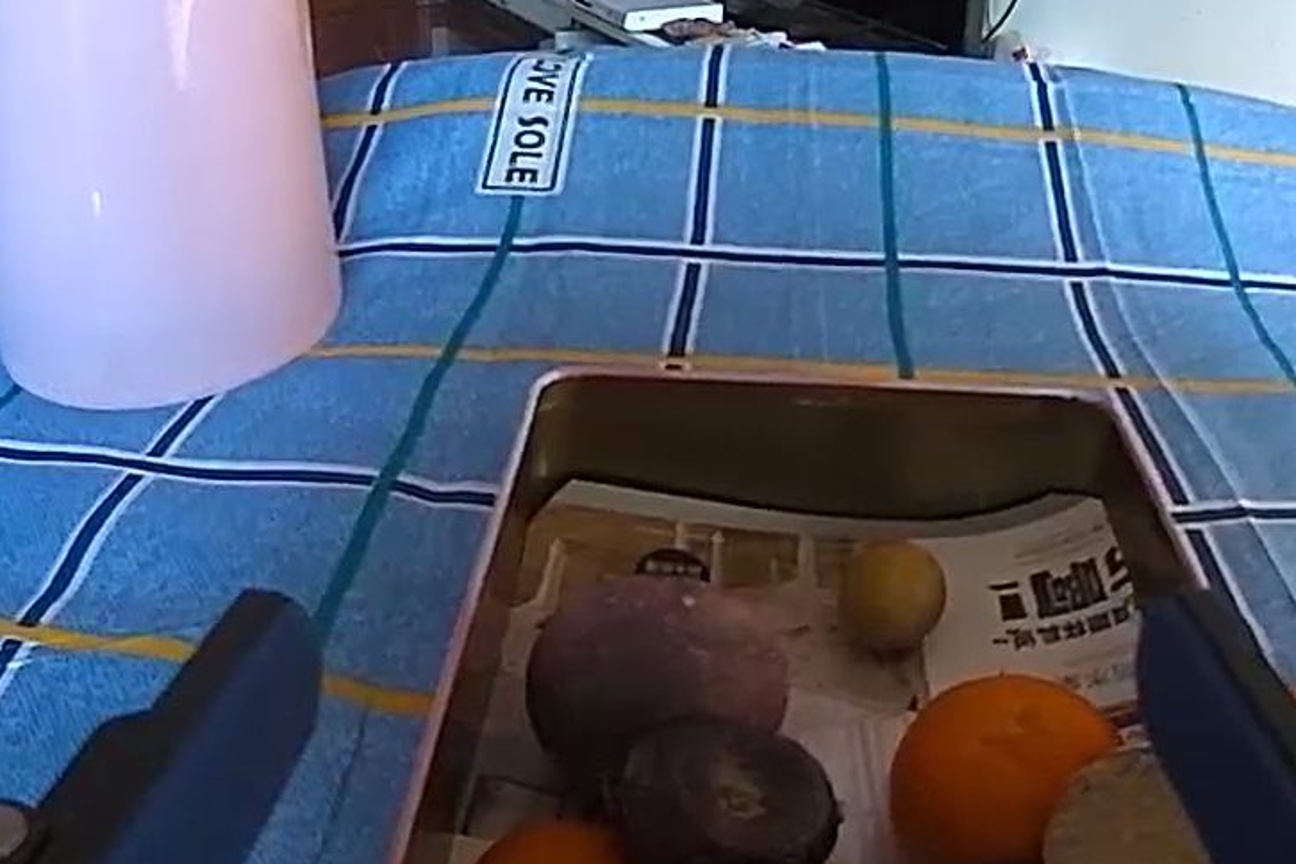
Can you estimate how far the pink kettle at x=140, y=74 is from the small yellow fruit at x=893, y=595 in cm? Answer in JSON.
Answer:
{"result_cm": 26.0}
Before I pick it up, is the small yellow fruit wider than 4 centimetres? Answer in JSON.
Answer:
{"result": false}
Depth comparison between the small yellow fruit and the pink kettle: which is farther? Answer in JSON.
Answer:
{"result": "pink kettle"}
